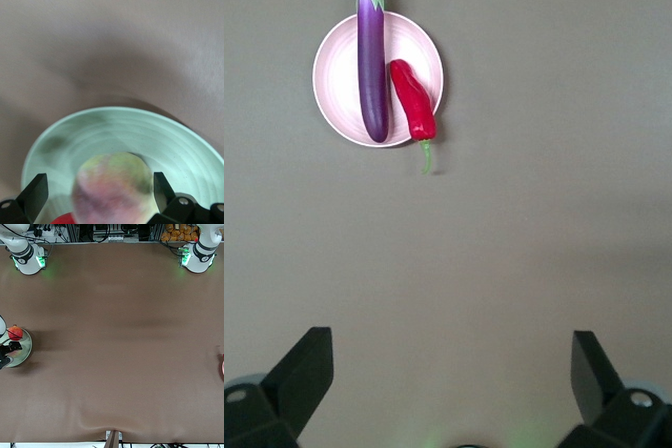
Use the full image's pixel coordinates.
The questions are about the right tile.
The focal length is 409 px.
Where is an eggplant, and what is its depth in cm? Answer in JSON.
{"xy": [374, 59], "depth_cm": 57.4}
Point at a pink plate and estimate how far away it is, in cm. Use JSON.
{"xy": [335, 80], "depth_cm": 62.9}
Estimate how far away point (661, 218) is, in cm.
62.8
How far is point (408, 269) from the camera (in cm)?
66.8
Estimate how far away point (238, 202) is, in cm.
67.5
